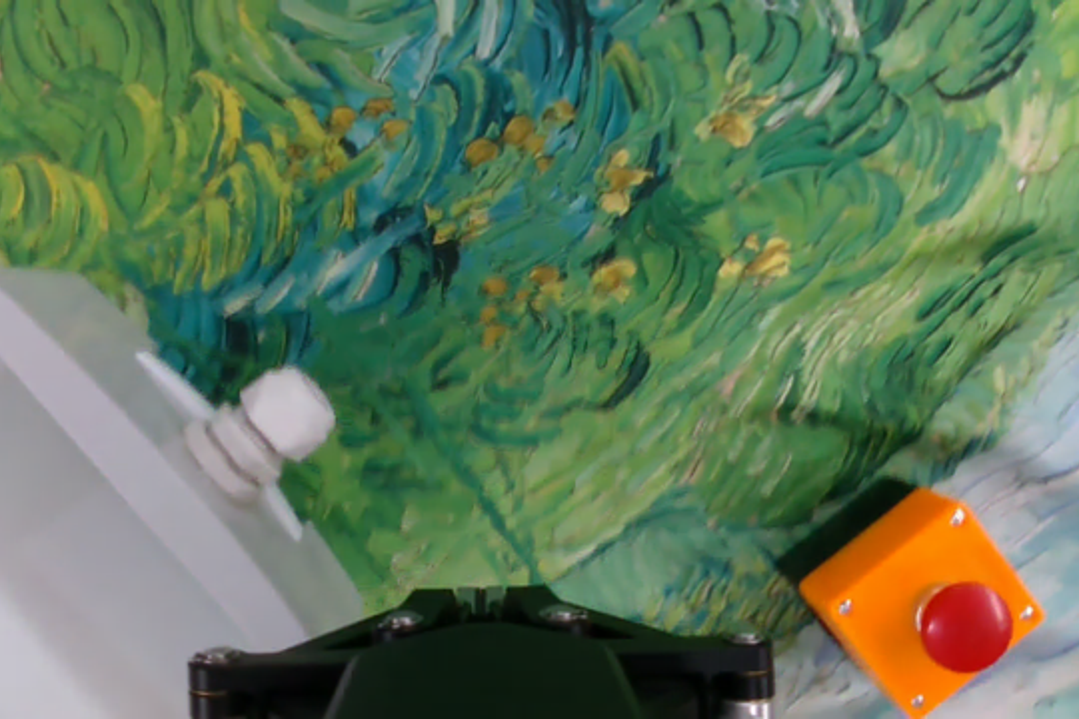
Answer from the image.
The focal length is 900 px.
width across the red button ... 0.038 m
the red button depth from viewpoint ... 0.383 m
